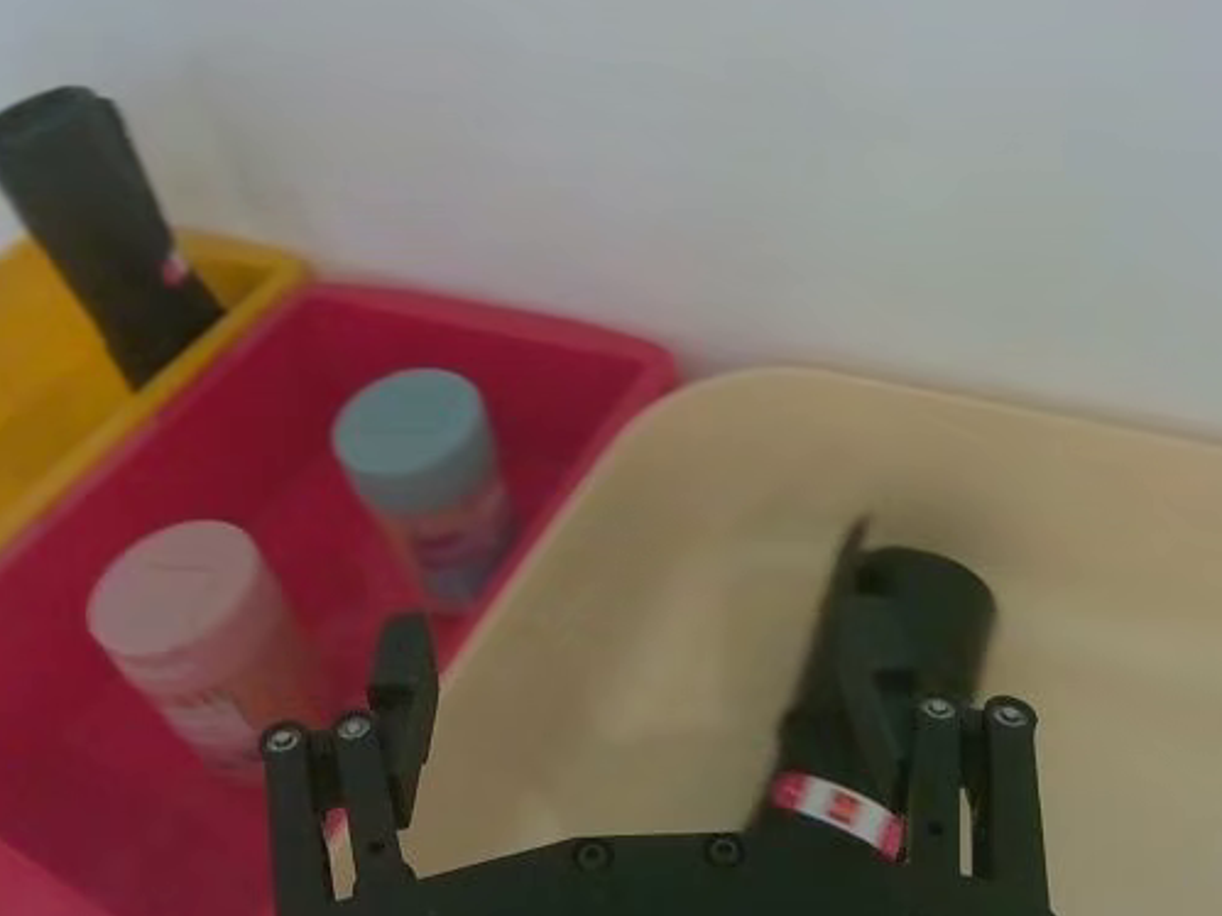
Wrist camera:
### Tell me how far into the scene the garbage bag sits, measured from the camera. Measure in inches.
13.9 in, roughly.

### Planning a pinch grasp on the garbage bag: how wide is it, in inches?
My estimate is 1.8 in.

